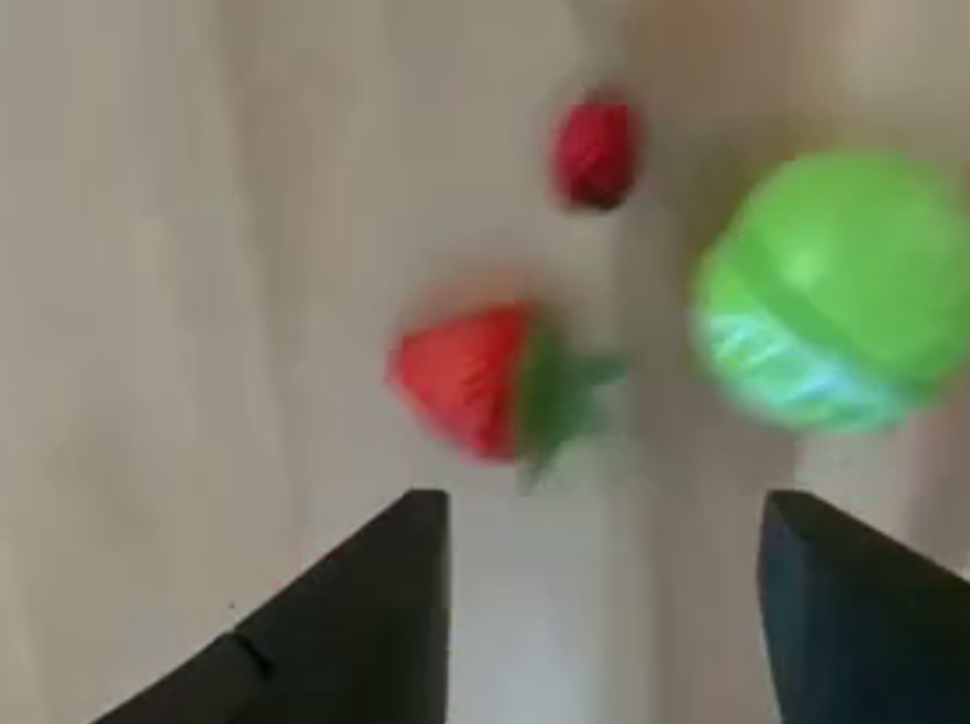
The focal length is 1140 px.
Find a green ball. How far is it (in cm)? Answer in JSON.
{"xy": [845, 288], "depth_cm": 19.3}
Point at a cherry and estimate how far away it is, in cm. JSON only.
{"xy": [597, 155], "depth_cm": 20.4}
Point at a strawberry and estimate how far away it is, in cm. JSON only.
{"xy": [488, 379], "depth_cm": 21.7}
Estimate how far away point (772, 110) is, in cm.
21.9
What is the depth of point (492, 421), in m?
0.222
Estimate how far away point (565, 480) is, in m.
0.258
